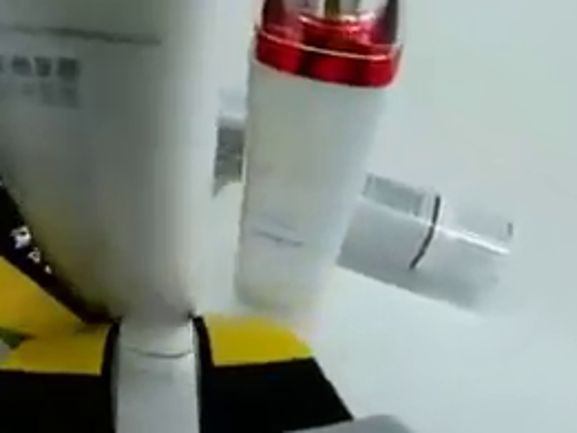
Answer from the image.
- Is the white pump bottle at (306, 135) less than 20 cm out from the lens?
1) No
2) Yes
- 2
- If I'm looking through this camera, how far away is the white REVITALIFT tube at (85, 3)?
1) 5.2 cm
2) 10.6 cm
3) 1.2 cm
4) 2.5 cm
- 1
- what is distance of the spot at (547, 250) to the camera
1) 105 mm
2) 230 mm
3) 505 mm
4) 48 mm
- 2
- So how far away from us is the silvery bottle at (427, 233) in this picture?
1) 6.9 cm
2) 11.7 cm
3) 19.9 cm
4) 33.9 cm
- 3
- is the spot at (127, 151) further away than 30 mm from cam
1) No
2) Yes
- 2
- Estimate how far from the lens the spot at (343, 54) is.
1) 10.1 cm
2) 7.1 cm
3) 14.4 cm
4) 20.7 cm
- 1
